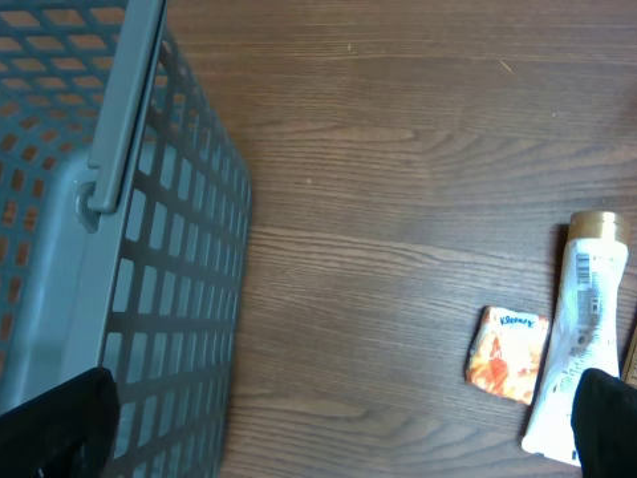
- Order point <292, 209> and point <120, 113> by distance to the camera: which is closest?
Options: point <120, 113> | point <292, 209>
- point <120, 113>
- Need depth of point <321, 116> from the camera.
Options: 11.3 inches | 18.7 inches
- 18.7 inches
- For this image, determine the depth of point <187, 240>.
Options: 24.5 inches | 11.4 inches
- 11.4 inches
